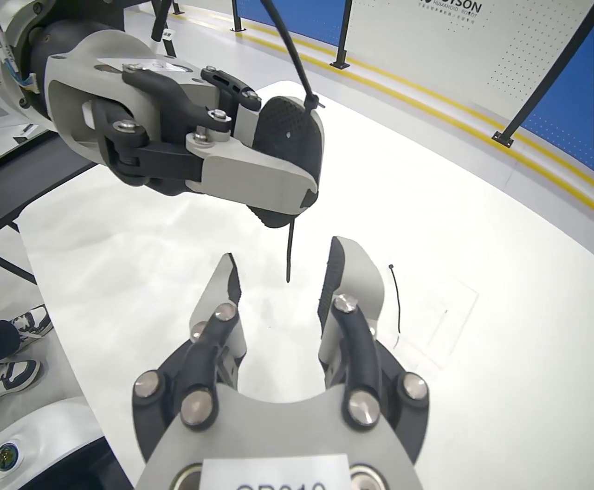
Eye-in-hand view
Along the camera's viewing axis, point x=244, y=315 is 24 cm out.
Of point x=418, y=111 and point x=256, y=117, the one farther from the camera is point x=418, y=111.
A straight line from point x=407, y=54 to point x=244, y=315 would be 187 cm long.
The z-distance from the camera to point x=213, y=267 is 27 cm.
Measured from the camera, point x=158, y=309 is 24 cm away.
